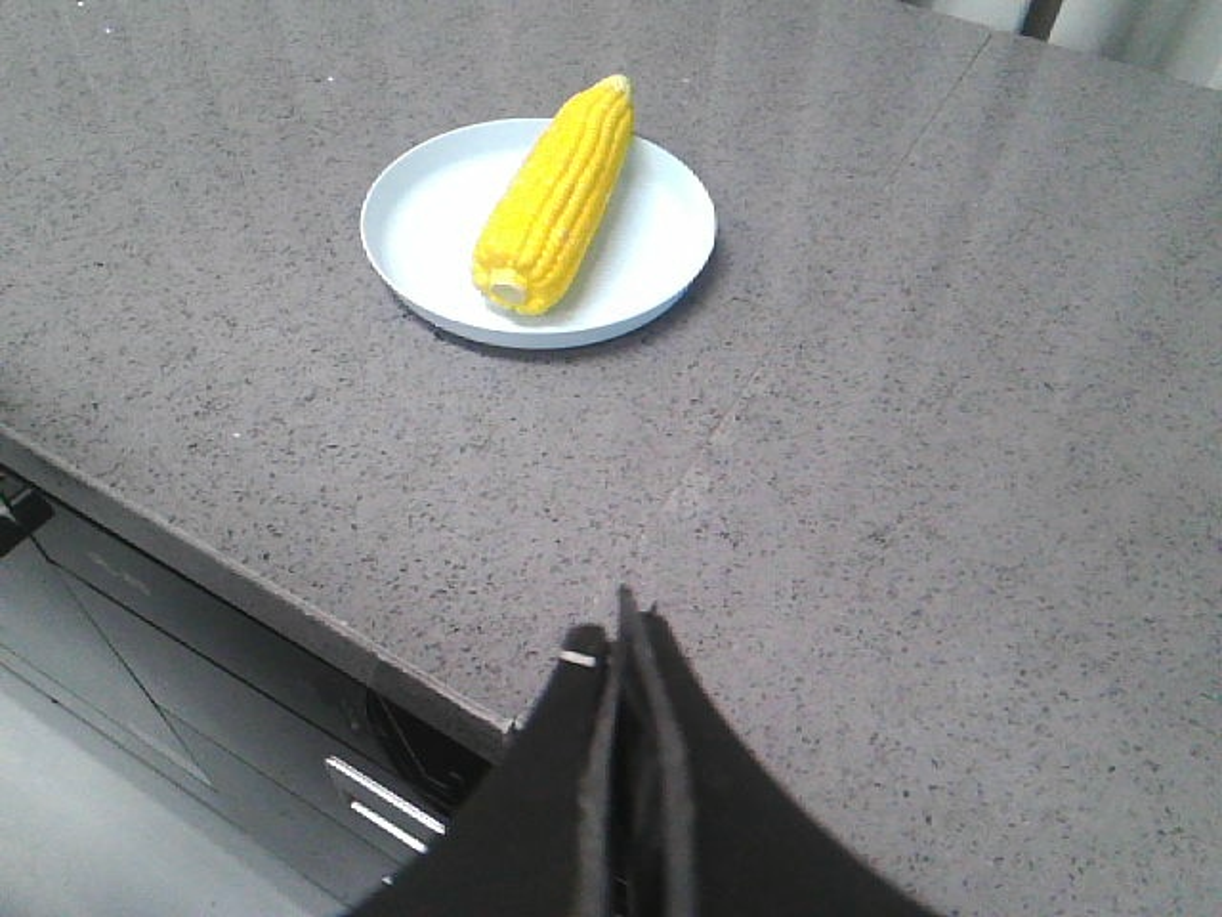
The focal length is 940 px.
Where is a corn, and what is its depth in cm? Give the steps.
Location: (554, 170)
Endpoints: (519, 170), (606, 213)
Apparent size = √((606 − 519)² + (213 − 170)²) = 97 px
Actual size ≈ 4.9 cm
Depth = focal length × actual size / apparent size = 940 × 4.9 / 97 = 47.5 cm
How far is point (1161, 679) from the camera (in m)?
0.352
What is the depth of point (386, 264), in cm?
47.5
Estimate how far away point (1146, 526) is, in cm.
39.8
